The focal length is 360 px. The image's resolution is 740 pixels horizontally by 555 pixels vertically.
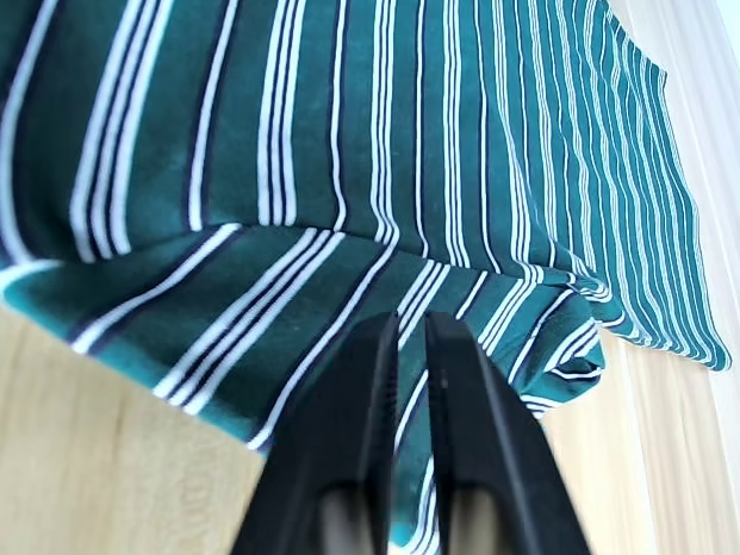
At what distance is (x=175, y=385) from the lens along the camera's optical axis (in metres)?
0.094

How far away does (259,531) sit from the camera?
51 millimetres

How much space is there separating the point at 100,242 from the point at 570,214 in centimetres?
25.2

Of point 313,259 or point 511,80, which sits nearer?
point 313,259

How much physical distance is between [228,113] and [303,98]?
29 millimetres

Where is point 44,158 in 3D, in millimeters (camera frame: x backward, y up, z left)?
(-89, 28, 77)

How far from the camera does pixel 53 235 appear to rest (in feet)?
0.287

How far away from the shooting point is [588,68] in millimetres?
309

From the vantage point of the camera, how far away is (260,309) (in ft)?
0.361

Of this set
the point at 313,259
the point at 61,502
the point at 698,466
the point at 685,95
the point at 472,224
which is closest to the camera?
the point at 61,502

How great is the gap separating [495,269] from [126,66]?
0.156 meters

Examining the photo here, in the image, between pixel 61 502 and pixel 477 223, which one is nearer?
pixel 61 502

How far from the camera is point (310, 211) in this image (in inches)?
5.06

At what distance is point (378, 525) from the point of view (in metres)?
0.058

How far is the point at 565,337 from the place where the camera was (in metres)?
0.176

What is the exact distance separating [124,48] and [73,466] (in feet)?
0.363

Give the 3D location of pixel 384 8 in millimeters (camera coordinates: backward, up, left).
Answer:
(-170, 123, -7)

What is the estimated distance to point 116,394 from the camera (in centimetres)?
9.3

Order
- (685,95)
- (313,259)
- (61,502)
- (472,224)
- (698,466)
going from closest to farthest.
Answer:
(61,502) < (313,259) < (472,224) < (698,466) < (685,95)

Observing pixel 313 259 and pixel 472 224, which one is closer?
pixel 313 259

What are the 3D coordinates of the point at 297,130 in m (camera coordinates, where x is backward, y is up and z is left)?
(-0.132, 0.052, 0.026)

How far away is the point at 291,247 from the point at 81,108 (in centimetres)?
6.3

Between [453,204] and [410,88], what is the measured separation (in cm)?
5.7
